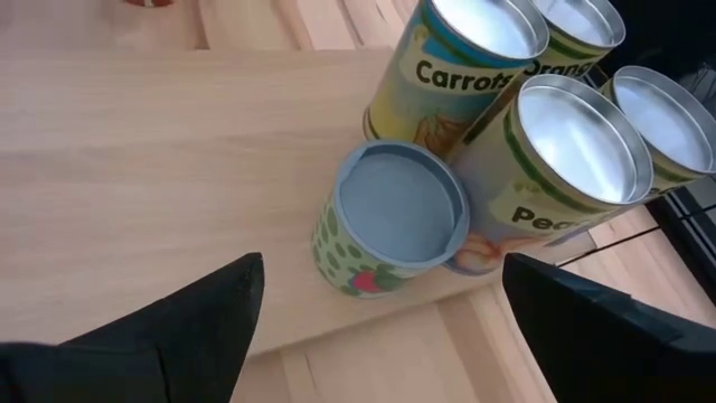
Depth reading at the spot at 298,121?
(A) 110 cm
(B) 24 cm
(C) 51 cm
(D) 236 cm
(B)
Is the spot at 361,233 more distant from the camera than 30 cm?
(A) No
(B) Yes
(A)
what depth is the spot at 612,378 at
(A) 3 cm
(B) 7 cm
(B)
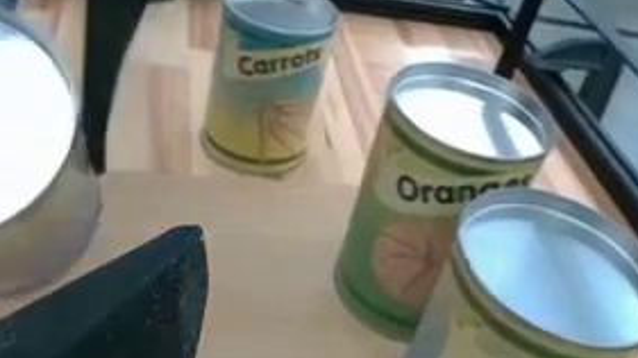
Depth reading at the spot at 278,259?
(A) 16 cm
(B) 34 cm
(B)
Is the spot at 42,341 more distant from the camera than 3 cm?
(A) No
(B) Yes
(B)
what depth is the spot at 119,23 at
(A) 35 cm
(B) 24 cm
(B)
